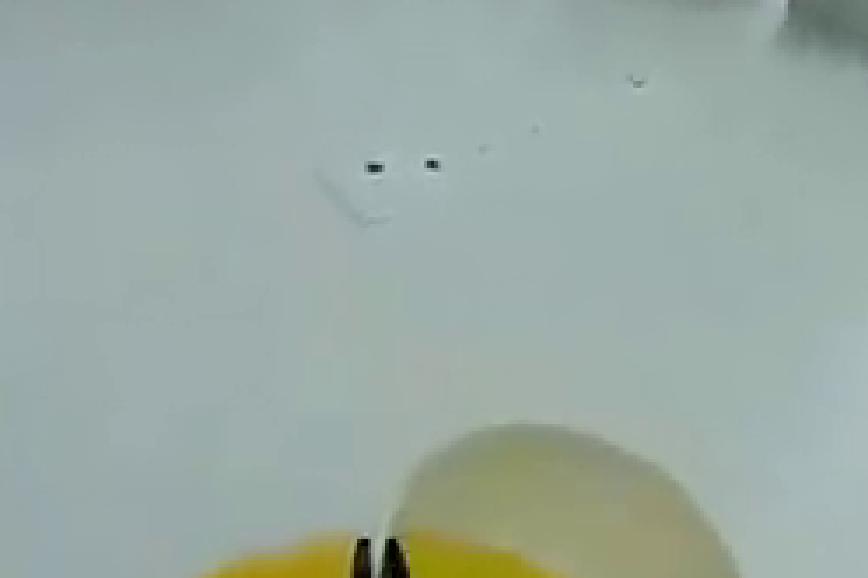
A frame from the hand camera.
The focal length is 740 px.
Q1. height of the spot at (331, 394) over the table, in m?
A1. 0.000 metres

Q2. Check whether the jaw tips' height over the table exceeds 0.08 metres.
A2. yes

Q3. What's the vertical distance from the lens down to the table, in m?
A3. 0.238 metres

